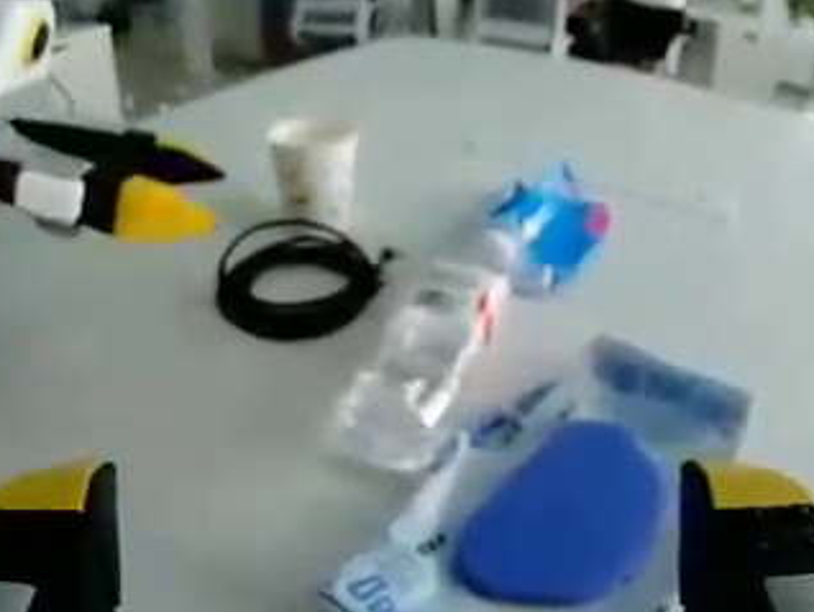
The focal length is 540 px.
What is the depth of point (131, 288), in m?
0.369
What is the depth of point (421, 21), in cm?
364.2
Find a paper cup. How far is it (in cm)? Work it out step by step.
Location: (313, 152)
Edge pixels: (274, 169), (351, 176)
Span in the image = sqrt((351 - 274)^2 + (176 - 169)^2) = 77 px
Physical span ≈ 5.9 cm
Distance from the camera = focal length * physical span / span in the image = 540 * 5.9 / 77 = 41.4 cm
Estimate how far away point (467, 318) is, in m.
0.267
